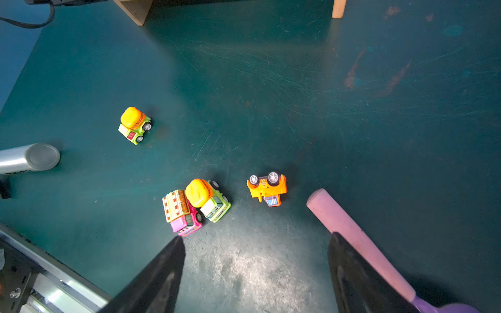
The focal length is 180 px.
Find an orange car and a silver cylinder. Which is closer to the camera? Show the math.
Orange car: pixel (267, 187), depth: about 19.3 cm
Silver cylinder: pixel (44, 152), depth: about 31.8 cm
Depths: 19.3 < 31.8
Answer: orange car
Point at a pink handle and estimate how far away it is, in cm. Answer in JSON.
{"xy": [324, 206], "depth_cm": 17.6}
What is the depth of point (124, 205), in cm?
27.3
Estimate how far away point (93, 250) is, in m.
0.269
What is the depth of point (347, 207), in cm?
19.2
